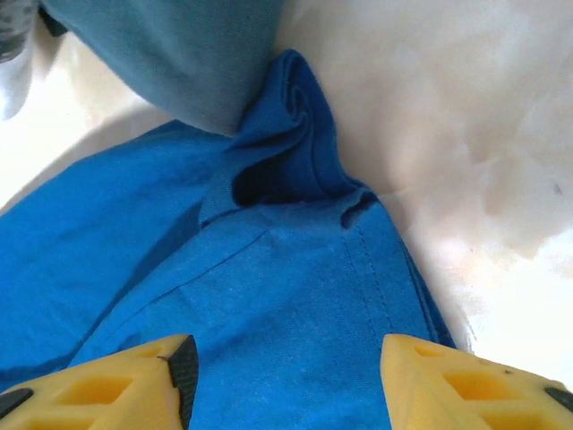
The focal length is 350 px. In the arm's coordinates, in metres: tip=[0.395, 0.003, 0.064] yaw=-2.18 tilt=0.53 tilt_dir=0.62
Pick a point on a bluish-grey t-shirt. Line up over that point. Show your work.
Bluish-grey t-shirt: at (180, 54)
Going straight down, the gripper lands at: (343, 288)
Error right in the image ≈ -0.039 m
Error up in the image ≈ 0.077 m
Image right, in the arm's axes = (cos(yaw), sin(yaw)) = (cos(-2.18), sin(-2.18)) = (-0.572, -0.820)
Image up, in the arm's axes = (-sin(yaw), cos(yaw)) = (0.820, -0.572)
Move = error right × image right + error up × image up = -0.039 × (-0.572, -0.820) + 0.077 × (0.820, -0.572) = (0.085, -0.012) m
Goal = tip + move = (0.395, 0.003) + (0.085, -0.012) = (0.480, -0.009) m
Length of the move = √(0.085² + (-0.012)²) = 0.086 m
Already lined up (within 0.02 m)? 0.086 ≥ 0.02, so no
